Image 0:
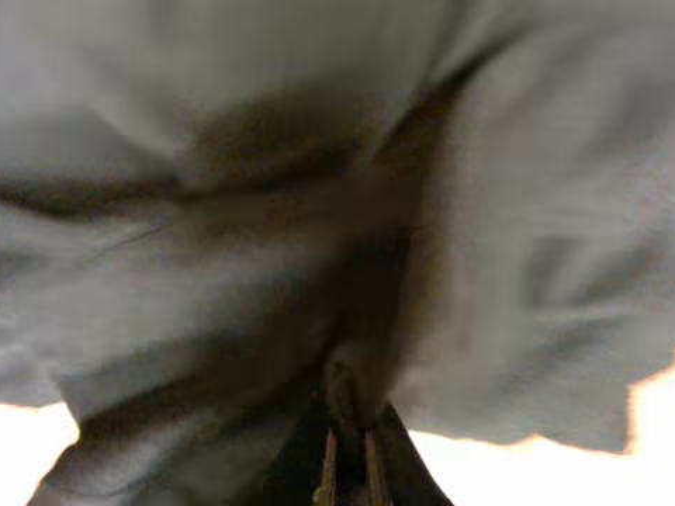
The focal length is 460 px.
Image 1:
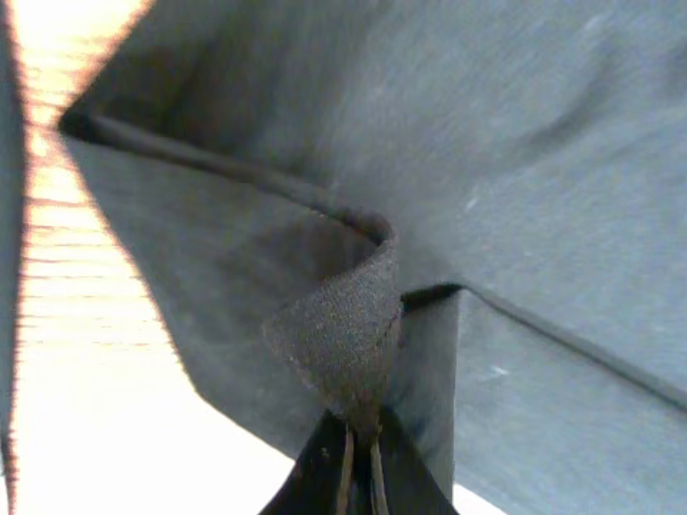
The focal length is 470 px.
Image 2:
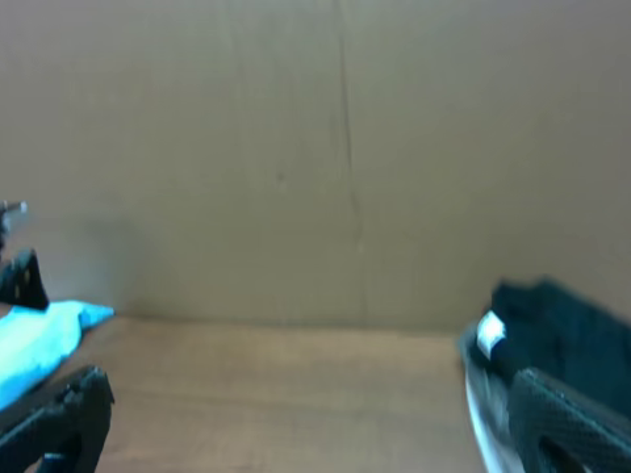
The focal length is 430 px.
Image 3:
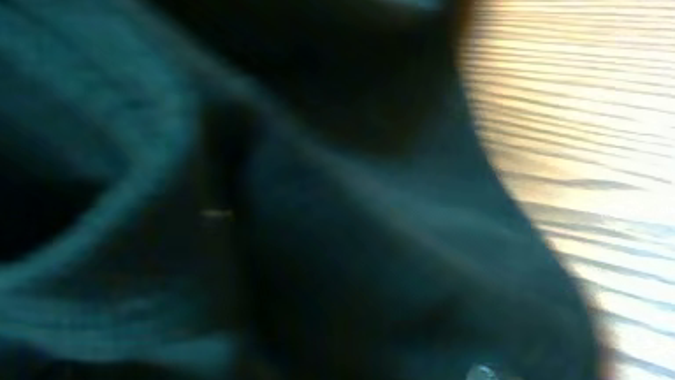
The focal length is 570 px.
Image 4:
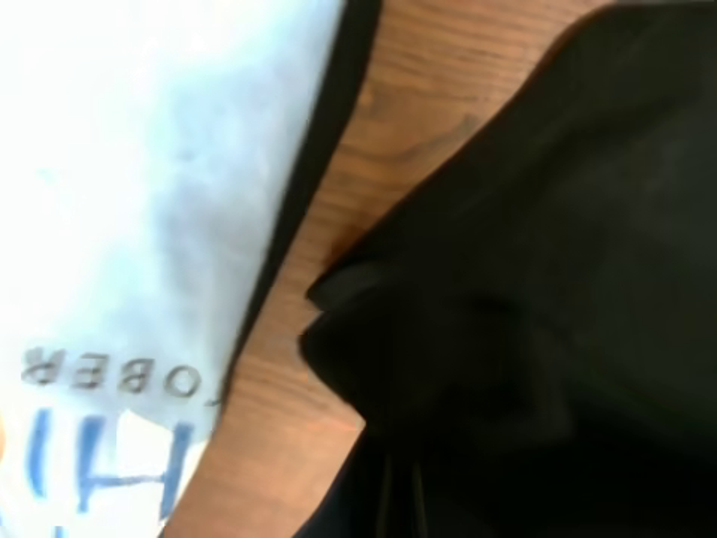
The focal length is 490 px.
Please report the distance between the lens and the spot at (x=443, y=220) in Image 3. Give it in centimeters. Somewhere near 22.2 cm.
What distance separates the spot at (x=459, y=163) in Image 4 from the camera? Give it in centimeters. I'd say 17.8 cm.
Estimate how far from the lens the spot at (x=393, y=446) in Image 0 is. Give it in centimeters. The depth is 6.8 cm.
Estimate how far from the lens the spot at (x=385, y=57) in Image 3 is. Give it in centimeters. Depth: 26.8 cm.
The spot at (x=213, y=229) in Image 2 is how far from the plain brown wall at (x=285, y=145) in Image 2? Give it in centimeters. Somewhere around 18.5 cm.
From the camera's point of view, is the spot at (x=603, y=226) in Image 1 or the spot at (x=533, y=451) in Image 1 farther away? The spot at (x=533, y=451) in Image 1 is further away.
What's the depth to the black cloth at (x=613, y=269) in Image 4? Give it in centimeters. Roughly 17.9 cm.
